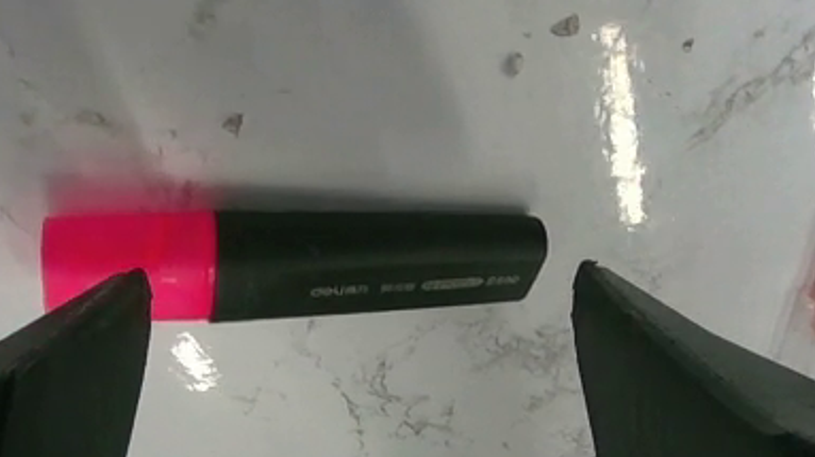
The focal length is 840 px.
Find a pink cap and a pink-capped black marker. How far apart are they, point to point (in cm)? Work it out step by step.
Pink cap: pixel (88, 247), depth ≈ 15.7 cm
Pink-capped black marker: pixel (220, 264), depth ≈ 16.2 cm
Gap in the image plane ≈ 2.4 cm
Depth gap = 16.2 − 15.7 = 0.5 cm
Total distance = √(gap in the image plane² + depth gap²) = √(2.4² + 0.5²) = 2.5 cm
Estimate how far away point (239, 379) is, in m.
0.22
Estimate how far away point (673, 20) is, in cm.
16.0
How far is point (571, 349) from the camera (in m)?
0.23
